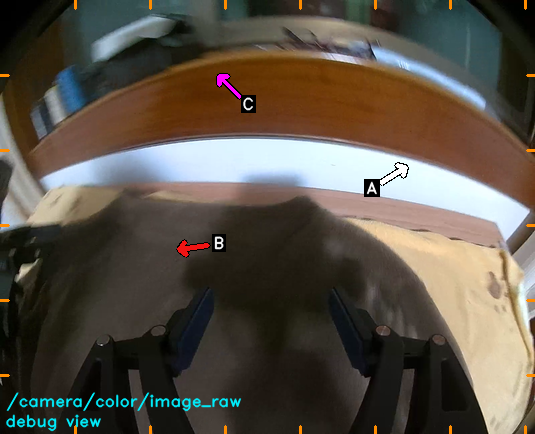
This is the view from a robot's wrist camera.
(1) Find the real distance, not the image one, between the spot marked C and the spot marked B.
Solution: ~19.3 centimetres
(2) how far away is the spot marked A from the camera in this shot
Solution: ~22.5 centimetres
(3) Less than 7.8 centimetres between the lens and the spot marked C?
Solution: no
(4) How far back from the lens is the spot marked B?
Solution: ~18.4 centimetres
